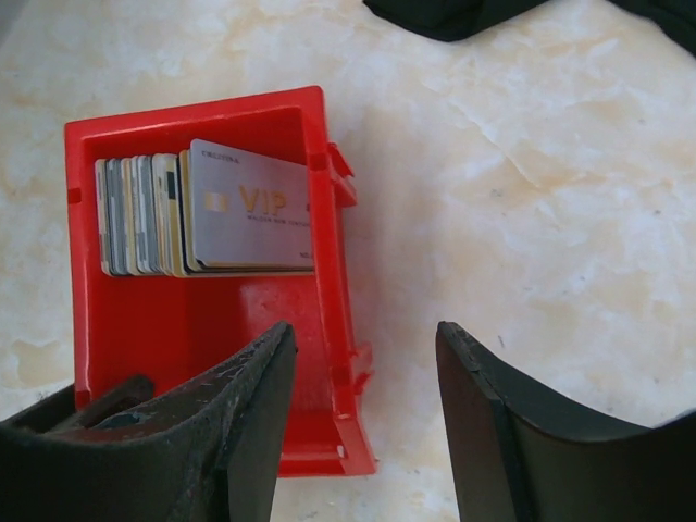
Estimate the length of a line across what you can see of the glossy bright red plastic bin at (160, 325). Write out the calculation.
Real size ≈ 12.0 cm
Opposite edges: (73, 291), (346, 280)
Size in the image = √((346 − 73)² + (291 − 280)²) = 273 px
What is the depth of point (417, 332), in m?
0.265
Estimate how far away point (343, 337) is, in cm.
19.1
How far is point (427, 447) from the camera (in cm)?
25.9
